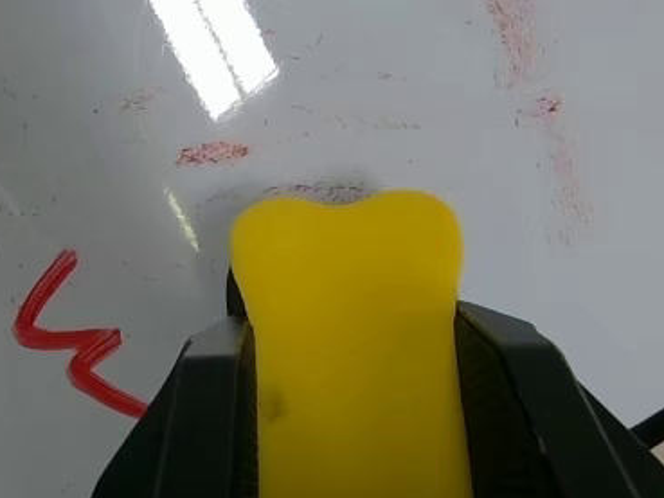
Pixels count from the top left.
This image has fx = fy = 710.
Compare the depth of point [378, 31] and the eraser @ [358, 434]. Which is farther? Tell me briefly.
Point [378, 31], by depth.
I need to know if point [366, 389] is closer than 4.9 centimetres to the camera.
no
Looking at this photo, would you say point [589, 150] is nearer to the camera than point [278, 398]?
no
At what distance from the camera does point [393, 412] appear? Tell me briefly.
Roughly 9 centimetres.
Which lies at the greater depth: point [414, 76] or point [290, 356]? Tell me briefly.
Point [414, 76], I'd say.
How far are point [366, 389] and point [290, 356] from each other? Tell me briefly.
About 1 centimetre.
